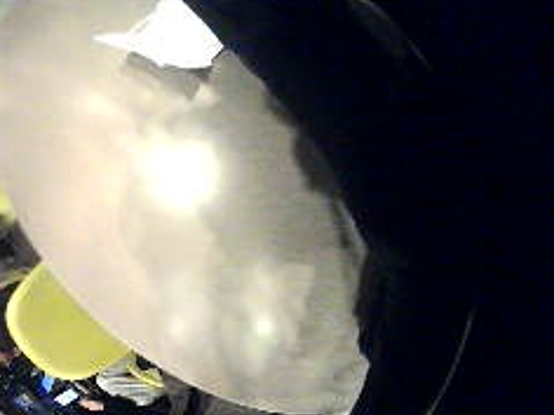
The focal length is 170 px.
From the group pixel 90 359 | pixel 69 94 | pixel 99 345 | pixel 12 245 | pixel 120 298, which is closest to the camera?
pixel 69 94

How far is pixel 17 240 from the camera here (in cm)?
41.3

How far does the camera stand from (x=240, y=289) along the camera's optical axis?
0.070 m

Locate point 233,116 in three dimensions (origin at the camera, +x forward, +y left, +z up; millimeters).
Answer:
(55, 11, 29)

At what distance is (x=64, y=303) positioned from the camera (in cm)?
19.9

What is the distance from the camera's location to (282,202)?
63 mm

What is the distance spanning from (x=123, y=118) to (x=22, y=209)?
0.424ft

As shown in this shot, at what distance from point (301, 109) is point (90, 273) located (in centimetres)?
13.1

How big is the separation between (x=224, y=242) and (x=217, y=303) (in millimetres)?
31

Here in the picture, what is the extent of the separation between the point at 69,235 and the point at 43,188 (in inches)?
1.47

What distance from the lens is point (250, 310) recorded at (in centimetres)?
7.3

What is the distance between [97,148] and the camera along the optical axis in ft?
0.152

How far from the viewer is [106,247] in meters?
0.056

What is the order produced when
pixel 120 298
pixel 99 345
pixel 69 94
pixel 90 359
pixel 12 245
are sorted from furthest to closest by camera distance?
pixel 12 245 > pixel 99 345 > pixel 90 359 > pixel 120 298 > pixel 69 94

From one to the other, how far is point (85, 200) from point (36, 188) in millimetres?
55

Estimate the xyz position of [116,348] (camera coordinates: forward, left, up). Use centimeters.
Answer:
(30.1, 48.1, -50.4)

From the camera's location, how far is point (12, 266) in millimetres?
335

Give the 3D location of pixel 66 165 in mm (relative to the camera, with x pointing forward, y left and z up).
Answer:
(43, 94, 29)

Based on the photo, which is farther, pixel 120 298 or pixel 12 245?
pixel 12 245

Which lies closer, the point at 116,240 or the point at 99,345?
the point at 116,240

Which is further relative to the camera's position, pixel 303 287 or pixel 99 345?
pixel 99 345

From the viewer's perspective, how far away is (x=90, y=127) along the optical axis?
4.4 centimetres

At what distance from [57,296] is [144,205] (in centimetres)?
62.9
